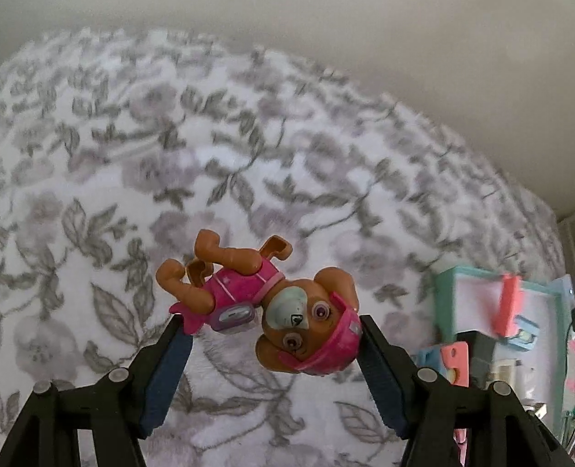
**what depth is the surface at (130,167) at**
Maybe 22.9 centimeters.

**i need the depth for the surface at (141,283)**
Close to 19.4 centimeters.

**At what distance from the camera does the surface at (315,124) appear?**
It's 30.9 centimeters away.

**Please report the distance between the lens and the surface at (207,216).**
23.0 centimeters, roughly.

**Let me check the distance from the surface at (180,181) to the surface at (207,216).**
I'd say 4.5 centimeters.

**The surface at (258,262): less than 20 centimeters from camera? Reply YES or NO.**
YES

